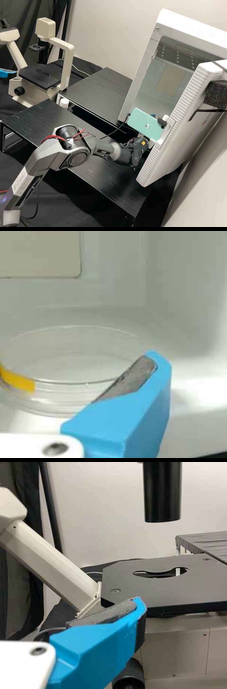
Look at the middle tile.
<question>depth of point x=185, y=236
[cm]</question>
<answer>It's roughly 29.3 centimetres from the lens.</answer>
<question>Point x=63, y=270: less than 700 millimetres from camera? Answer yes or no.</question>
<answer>Yes</answer>
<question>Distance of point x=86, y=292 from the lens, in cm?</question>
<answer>40.6 centimetres from the camera.</answer>
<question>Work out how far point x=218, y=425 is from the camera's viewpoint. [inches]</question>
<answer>Its depth is about 7.6 inches.</answer>
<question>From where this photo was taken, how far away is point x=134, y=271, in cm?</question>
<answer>Approximately 40.0 centimetres.</answer>
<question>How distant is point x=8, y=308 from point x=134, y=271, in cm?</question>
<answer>~14.9 centimetres</answer>
